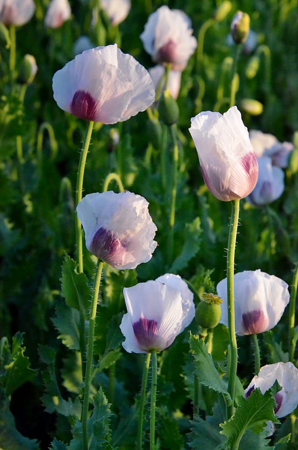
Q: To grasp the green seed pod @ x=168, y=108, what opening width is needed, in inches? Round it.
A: 1 inch, roughly.
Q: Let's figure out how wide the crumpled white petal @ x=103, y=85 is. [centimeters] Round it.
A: 9 centimeters
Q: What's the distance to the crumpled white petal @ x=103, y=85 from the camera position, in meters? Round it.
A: Roughly 0.83 meters.
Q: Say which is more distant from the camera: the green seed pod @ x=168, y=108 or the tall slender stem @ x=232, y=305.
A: That would be the green seed pod.
